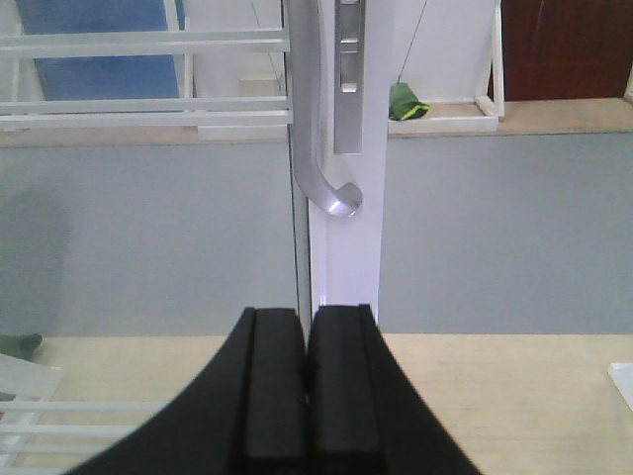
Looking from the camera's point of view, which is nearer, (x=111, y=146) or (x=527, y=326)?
(x=111, y=146)

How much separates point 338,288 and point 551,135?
248.7cm

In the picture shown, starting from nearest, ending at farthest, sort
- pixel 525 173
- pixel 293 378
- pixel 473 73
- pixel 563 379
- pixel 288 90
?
pixel 293 378 → pixel 288 90 → pixel 563 379 → pixel 525 173 → pixel 473 73

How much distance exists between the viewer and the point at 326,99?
45.0cm

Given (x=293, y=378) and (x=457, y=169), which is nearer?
(x=293, y=378)

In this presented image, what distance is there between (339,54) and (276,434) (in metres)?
0.40

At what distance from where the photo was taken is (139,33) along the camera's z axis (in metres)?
0.45

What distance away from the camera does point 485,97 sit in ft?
9.82

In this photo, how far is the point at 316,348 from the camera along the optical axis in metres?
0.09

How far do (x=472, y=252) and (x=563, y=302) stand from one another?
0.33 metres

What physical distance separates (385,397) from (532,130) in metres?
2.92

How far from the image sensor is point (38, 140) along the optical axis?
515 mm

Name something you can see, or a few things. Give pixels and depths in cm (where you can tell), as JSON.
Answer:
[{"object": "dark red door", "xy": [564, 48]}, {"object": "handle", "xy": [315, 148], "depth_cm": 45.5}]

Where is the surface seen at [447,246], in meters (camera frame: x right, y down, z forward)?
(0.508, 0.112, 1.765)

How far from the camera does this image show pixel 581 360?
1.26 m

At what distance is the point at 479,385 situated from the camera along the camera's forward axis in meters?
1.21

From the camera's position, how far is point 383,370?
8.9cm

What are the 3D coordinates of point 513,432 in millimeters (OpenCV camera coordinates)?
(458, 480, 1094)
